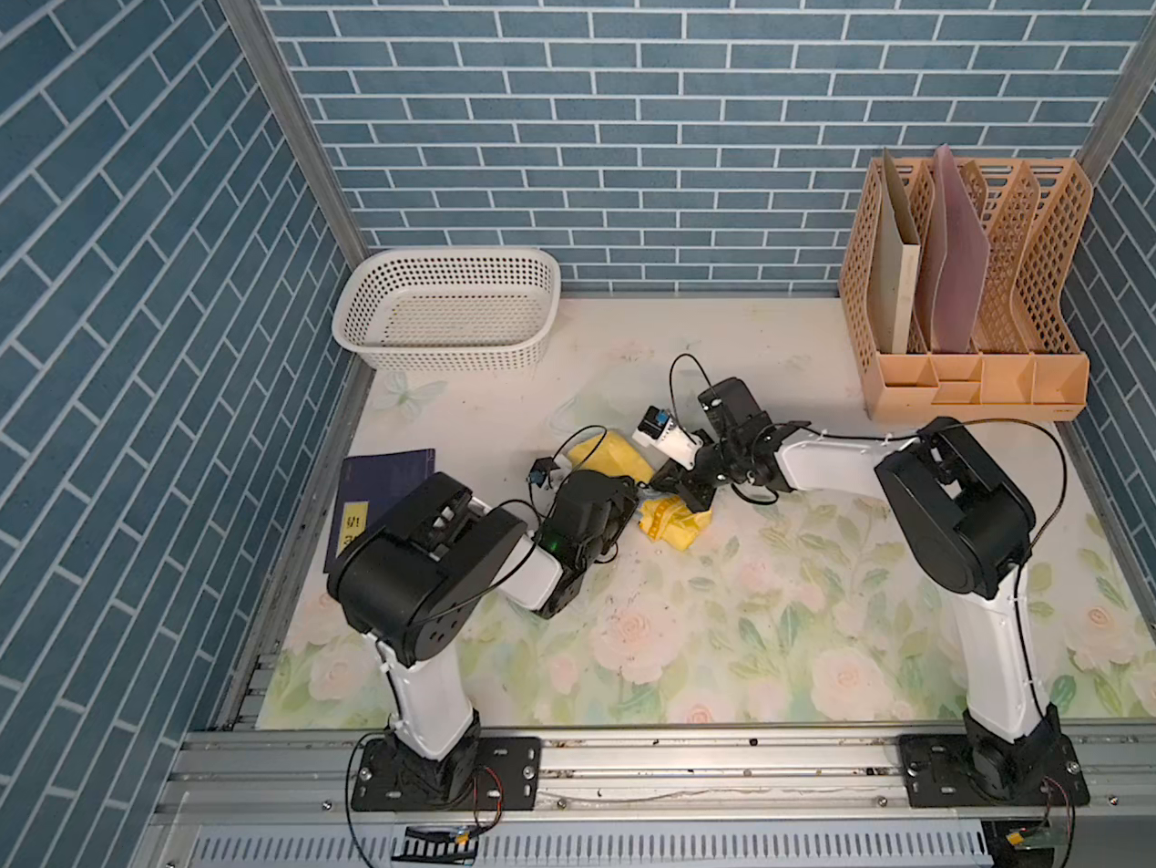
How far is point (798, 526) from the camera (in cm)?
94.6
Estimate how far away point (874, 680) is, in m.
0.820
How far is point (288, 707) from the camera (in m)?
0.802
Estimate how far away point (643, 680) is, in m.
0.819
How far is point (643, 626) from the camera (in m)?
0.860
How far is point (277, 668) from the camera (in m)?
0.827
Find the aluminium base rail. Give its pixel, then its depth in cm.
(585, 774), 76.4 cm
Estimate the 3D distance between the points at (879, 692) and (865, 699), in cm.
1.9
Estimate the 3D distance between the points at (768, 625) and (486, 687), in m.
0.356
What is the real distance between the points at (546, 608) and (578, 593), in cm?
6.3
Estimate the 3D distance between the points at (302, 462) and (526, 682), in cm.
50.0
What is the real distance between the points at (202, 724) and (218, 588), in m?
0.157
